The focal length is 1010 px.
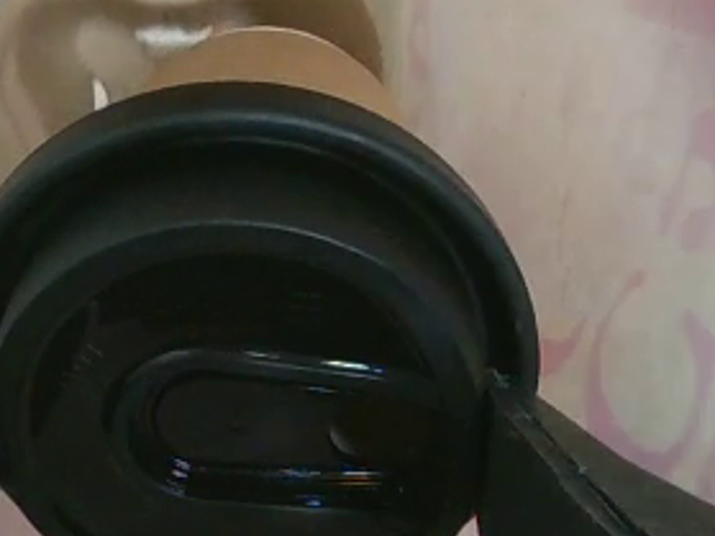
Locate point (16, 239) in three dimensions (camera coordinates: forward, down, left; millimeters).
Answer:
(136, -4, 47)

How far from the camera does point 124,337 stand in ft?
0.435

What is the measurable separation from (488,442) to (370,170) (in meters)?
0.040

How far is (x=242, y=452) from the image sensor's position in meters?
0.144

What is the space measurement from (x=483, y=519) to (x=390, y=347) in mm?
29

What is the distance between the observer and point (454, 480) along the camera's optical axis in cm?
14.1

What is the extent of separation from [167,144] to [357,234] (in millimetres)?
28

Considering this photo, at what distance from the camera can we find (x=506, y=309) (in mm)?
144

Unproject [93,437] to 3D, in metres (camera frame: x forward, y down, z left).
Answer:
(0.139, 0.024, 0.037)

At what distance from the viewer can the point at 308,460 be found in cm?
14.4

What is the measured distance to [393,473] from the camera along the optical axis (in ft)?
0.472

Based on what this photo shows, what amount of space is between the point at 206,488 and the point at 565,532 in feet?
0.197

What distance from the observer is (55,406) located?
0.137 metres

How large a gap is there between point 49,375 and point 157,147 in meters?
0.035

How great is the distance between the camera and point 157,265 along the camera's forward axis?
12.7 centimetres

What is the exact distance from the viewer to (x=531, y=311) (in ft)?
0.482

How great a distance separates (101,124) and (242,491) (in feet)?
0.183

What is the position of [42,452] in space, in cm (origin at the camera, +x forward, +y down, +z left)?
(14.0, 2.6, 4.5)
